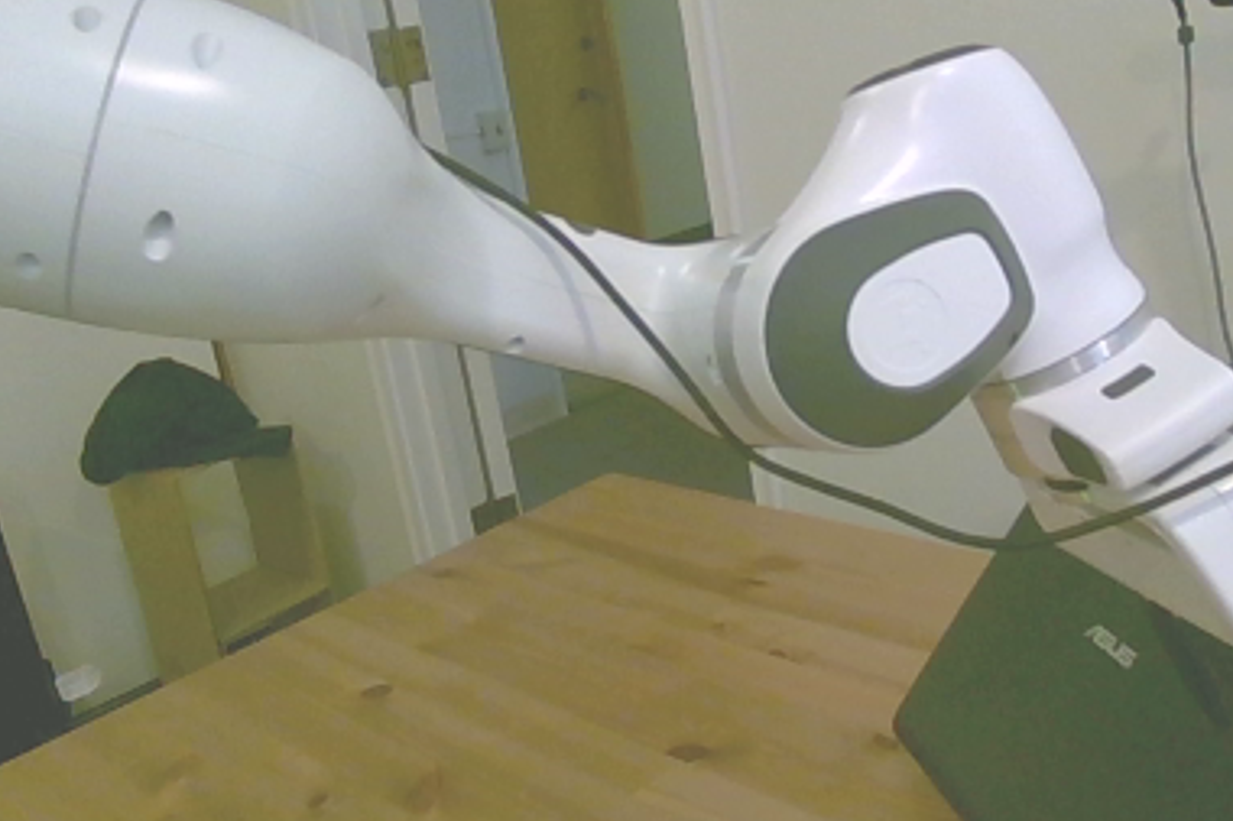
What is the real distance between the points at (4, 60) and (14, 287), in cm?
6.7
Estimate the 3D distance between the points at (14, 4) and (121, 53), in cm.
2.8
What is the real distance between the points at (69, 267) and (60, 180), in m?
0.030
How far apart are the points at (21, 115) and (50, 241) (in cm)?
3.6
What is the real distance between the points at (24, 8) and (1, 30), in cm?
1.0
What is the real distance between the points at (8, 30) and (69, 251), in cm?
6.2
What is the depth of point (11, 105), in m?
0.347
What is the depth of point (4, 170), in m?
0.349
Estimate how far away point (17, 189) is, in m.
0.352
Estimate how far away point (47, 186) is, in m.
0.354
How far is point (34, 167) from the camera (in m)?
0.351
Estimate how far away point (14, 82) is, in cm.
34.8
